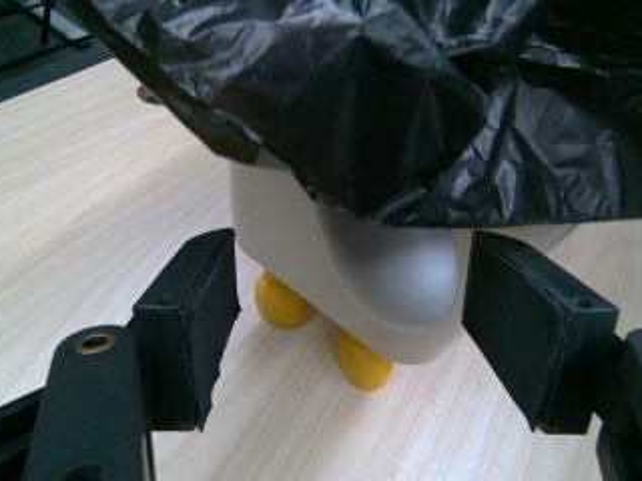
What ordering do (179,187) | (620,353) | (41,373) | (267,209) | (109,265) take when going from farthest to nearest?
(179,187) > (109,265) > (41,373) > (267,209) > (620,353)

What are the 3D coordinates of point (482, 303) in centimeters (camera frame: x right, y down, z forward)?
(3.5, 1.4, 9.6)

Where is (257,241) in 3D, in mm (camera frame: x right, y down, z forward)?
(-33, 0, 228)

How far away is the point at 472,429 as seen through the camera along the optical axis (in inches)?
10.84

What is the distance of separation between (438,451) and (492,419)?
4.5 cm

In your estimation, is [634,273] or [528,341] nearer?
[528,341]

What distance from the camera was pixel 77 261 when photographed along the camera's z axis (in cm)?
30.8

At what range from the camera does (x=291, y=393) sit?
272mm

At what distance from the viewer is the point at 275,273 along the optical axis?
235mm

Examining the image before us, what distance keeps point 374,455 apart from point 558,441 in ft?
0.403

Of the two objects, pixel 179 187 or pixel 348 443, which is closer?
pixel 348 443

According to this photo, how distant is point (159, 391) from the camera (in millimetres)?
70

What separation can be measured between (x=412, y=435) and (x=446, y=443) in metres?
0.021

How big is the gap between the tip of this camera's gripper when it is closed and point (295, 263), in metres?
0.106

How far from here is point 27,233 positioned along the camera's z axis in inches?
12.44

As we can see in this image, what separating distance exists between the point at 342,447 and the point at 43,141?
0.356m

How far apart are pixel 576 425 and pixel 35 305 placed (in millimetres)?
310

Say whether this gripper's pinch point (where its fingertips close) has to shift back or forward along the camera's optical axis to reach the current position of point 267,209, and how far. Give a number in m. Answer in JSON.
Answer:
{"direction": "forward", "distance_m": 0.093}

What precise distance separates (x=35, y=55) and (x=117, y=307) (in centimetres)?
167.3

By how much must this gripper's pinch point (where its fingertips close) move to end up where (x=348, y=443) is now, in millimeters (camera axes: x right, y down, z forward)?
(8, 113, 144)

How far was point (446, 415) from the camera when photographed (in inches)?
10.95

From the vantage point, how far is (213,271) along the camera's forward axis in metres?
0.078

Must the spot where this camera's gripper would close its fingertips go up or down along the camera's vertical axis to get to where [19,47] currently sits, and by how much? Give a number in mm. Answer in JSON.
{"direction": "up", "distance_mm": 705}

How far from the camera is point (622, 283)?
0.377 metres

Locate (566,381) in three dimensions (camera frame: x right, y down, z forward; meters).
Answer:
(0.041, 0.024, 0.072)

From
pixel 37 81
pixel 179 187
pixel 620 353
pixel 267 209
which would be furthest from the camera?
pixel 37 81
